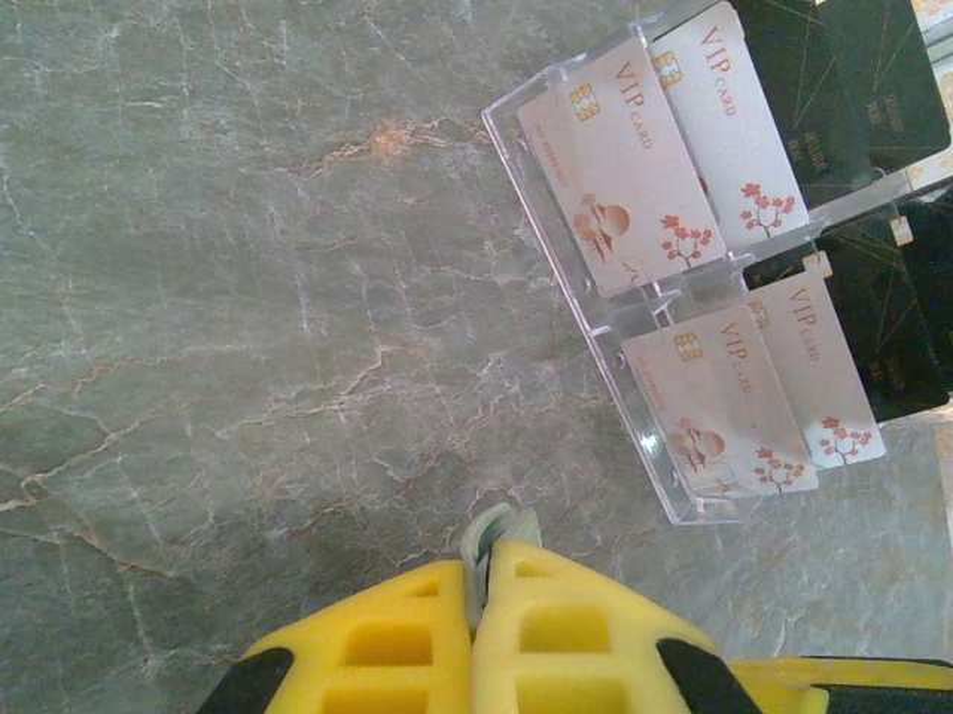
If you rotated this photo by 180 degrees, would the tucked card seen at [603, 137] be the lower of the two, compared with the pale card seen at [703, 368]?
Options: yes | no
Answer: yes
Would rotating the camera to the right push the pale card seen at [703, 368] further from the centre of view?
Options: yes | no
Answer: no
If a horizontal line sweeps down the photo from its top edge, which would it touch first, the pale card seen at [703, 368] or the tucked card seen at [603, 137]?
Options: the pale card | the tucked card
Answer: the tucked card
